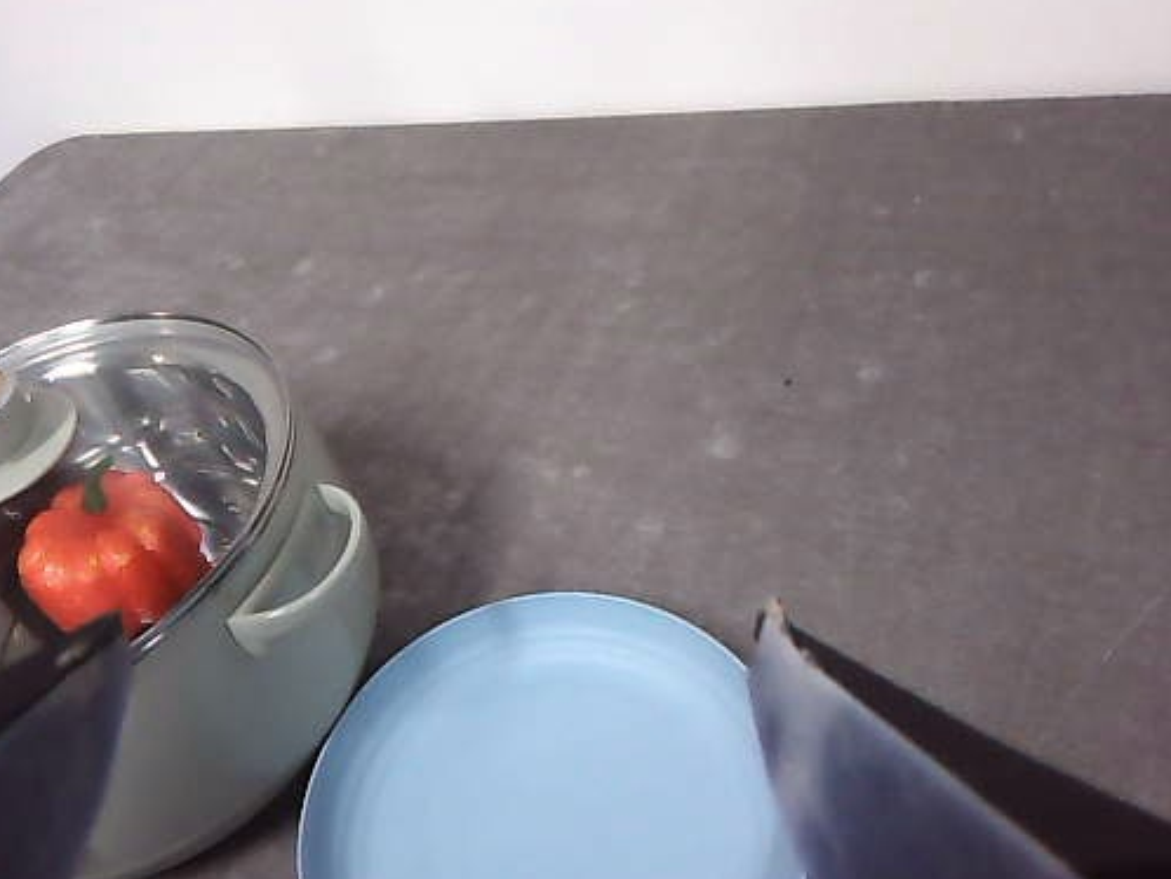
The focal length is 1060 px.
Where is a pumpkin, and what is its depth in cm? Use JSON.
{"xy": [111, 548], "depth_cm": 47.0}
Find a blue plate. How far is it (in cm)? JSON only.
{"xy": [549, 804], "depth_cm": 43.2}
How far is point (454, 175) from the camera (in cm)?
81.6
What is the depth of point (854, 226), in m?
0.64
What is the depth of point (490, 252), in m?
0.73
